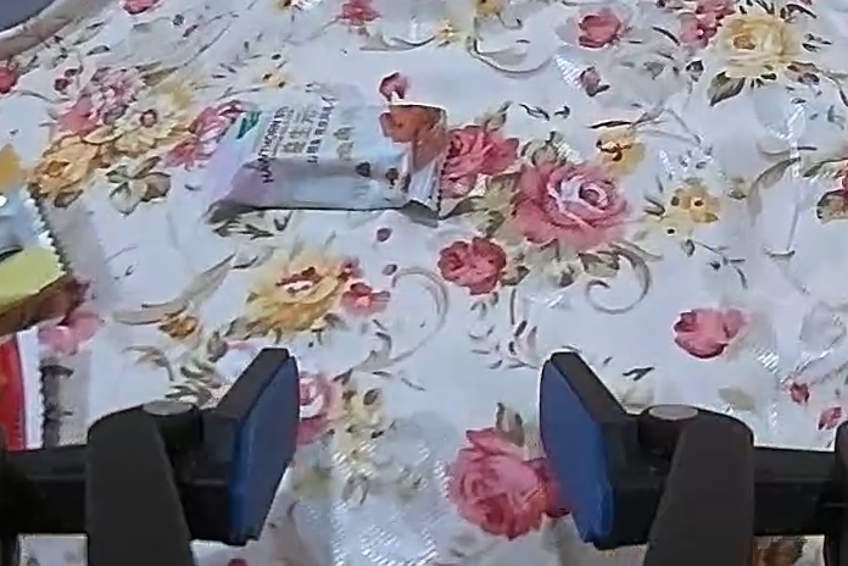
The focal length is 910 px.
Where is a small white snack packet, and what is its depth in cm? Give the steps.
Location: (312, 149)
Endpoints: (216, 152), (444, 155)
Size in the image = √((444 − 216)² + (155 − 152)²) = 228 px
True size ≈ 6.0 cm
Depth = focal length × true size ÷ size in the image = 910 × 6.0 ÷ 228 = 23.9 cm
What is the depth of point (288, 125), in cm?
23.6
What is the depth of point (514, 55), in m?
0.259
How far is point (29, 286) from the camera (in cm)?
21.0
